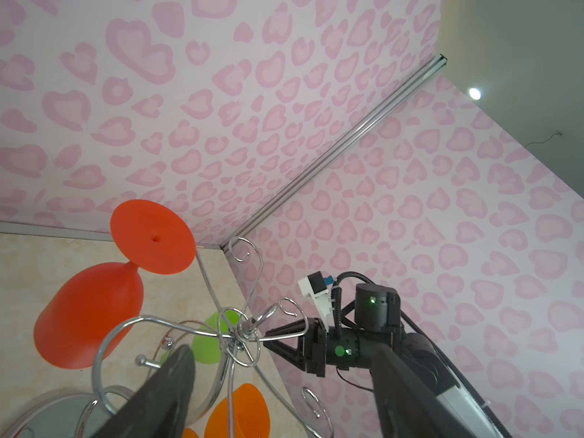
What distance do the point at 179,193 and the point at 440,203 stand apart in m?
0.747

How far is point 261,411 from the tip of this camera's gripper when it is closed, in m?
0.417

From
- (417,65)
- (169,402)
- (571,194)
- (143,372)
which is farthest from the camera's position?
(417,65)

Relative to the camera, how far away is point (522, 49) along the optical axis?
68.38 inches

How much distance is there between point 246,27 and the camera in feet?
1.371

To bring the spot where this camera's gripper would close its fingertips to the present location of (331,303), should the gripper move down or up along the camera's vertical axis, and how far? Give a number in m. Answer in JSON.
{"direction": "down", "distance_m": 0.088}

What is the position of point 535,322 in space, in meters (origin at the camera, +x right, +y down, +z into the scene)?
(0.608, 0.243, 0.642)

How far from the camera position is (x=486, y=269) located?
693 mm

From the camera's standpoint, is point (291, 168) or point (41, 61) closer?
point (41, 61)

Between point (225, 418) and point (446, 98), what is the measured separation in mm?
957

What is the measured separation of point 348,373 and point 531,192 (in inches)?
27.59

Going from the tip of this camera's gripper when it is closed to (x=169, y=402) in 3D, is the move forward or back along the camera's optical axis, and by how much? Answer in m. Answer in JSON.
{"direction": "back", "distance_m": 0.021}

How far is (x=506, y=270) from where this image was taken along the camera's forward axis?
26.74 inches

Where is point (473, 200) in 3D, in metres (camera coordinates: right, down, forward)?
(0.518, -0.050, 0.726)

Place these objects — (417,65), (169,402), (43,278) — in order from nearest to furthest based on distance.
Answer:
1. (169,402)
2. (43,278)
3. (417,65)

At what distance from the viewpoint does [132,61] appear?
0.357m

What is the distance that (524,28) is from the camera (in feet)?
5.384

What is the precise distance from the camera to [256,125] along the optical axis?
0.598 metres

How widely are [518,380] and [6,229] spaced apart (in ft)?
3.739

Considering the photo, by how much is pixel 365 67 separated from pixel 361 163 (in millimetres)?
278

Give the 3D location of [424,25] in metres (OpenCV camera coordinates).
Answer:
(0.346, -0.476, 0.661)

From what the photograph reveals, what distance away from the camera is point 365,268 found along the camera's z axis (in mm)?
804

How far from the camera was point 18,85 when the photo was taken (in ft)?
0.993

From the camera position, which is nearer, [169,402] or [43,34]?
[169,402]

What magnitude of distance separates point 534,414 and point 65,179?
3.708ft

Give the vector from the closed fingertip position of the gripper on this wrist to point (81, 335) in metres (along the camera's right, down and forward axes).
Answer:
(-0.194, 0.053, 0.129)

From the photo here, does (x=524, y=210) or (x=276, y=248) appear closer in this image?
(x=524, y=210)
